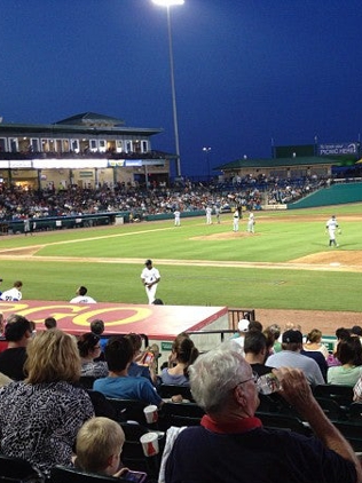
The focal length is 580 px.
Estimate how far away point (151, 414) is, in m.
4.57
